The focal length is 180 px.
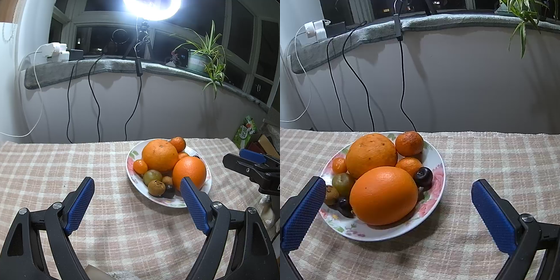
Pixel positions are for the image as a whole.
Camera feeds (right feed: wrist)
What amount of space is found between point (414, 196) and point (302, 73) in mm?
562

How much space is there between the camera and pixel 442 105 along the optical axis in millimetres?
485

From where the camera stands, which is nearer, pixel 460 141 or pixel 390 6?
pixel 460 141

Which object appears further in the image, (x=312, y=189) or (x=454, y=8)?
(x=454, y=8)

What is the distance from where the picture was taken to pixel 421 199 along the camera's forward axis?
0.205 metres

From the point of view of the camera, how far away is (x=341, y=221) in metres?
0.180

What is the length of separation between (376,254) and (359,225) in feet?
0.132

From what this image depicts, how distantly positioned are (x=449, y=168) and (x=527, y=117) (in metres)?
0.355

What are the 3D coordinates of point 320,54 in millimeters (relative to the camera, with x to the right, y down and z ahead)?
(-292, -255, 421)

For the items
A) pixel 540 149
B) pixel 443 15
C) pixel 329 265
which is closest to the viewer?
pixel 329 265

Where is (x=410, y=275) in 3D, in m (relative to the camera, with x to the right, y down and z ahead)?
(-0.005, 0.147, 0.148)

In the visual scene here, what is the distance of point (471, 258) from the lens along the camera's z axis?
156mm

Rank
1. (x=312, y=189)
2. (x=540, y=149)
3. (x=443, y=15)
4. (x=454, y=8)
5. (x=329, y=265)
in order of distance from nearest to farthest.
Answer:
(x=312, y=189) < (x=329, y=265) < (x=540, y=149) < (x=443, y=15) < (x=454, y=8)

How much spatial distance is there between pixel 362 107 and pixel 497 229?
53.6 centimetres

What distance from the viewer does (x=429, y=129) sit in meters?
0.549

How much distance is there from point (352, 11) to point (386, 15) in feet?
0.804

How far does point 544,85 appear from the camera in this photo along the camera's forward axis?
37.7cm

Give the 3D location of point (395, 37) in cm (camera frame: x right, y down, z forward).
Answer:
(-5.5, -24.9, 37.6)

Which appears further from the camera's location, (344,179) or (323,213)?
(344,179)

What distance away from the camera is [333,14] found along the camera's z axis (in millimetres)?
737

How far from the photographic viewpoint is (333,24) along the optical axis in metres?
0.398

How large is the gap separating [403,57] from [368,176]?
339mm

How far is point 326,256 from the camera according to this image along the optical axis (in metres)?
0.163
